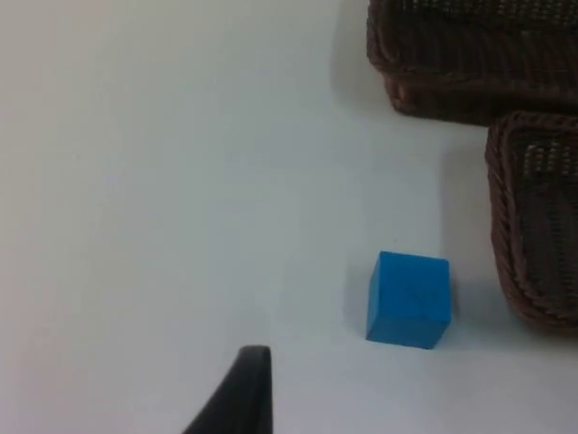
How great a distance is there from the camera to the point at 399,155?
0.527m

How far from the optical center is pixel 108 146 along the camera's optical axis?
1.687ft

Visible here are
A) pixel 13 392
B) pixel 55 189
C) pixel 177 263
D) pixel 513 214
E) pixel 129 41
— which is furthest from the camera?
pixel 129 41

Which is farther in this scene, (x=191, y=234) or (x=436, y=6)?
(x=436, y=6)

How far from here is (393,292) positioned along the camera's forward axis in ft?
1.289

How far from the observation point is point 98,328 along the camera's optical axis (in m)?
0.416

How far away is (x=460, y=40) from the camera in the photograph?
59.9cm

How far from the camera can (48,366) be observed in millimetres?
398

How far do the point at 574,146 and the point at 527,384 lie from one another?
0.200m

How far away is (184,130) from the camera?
52.9 centimetres

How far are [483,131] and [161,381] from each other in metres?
0.363

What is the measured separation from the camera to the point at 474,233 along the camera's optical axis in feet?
1.581

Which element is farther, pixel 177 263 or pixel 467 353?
pixel 177 263

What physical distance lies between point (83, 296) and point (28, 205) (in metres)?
0.100

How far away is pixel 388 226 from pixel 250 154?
13.7 cm

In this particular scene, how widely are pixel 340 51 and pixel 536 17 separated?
0.673ft

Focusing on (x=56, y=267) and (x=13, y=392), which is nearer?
(x=13, y=392)

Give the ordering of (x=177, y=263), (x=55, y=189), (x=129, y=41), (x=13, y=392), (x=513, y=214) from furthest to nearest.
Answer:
1. (x=129, y=41)
2. (x=55, y=189)
3. (x=177, y=263)
4. (x=513, y=214)
5. (x=13, y=392)

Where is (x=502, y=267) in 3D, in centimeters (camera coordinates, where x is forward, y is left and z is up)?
(39.3, -14.3, -3.4)

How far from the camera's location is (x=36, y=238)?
0.456 m

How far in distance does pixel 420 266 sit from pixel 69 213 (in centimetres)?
27.8

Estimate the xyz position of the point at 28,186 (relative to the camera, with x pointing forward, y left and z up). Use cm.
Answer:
(48.4, 21.4, 2.5)

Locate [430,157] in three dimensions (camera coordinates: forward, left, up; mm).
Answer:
(527, -127, 53)
